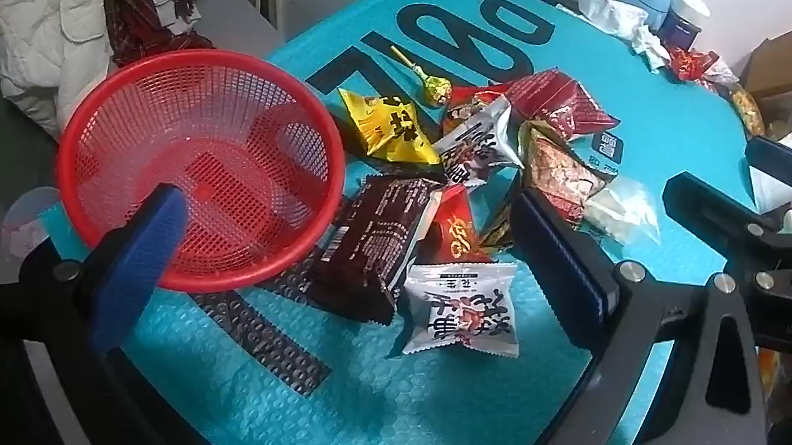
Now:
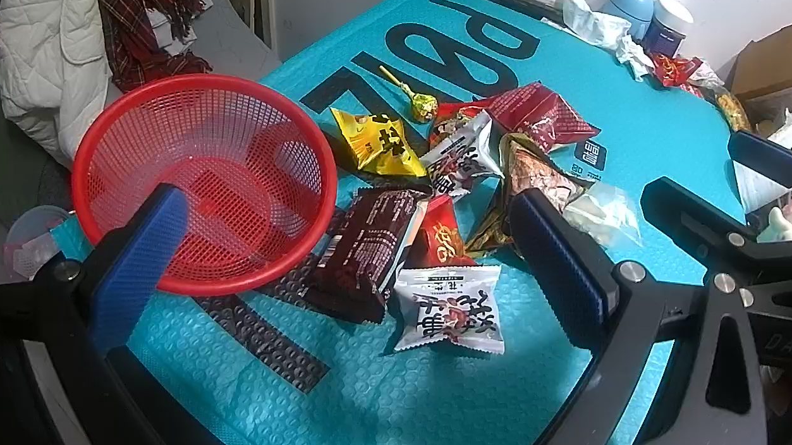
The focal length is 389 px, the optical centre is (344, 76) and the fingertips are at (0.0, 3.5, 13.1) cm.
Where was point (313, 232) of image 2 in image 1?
[318, 222]
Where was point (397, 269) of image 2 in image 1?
[408, 265]
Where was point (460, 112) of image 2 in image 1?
[475, 96]
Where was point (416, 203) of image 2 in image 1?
[430, 193]
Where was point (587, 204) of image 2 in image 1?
[607, 199]
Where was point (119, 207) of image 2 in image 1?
[108, 189]
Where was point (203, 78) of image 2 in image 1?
[202, 54]
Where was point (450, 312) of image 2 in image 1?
[464, 313]
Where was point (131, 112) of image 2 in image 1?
[125, 88]
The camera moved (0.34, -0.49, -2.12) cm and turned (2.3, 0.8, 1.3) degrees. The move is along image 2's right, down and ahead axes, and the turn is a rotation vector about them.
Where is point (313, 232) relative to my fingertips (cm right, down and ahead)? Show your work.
In image 1: (318, 222)
Lens distortion: too large to triangulate
Estimated depth ≈ 21.5 cm
Right of the camera ≈ -1.9 cm
Down from the camera ≈ 9.1 cm
Offset = (right, down, depth) - fingertips = (-1.9, 9.1, 21.5) - (0.0, 3.5, 13.1) = (-1.9, 5.6, 8.4) cm
Between the fingers? no
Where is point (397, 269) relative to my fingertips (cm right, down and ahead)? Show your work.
In image 1: (408, 265)
Lens distortion: too large to triangulate
Estimated depth ≈ 21.7 cm
Right of the camera ≈ 3.2 cm
Down from the camera ≈ 11.9 cm
Offset = (right, down, depth) - fingertips = (3.2, 11.9, 21.7) - (0.0, 3.5, 13.1) = (3.2, 8.4, 8.6) cm
Between the fingers? no
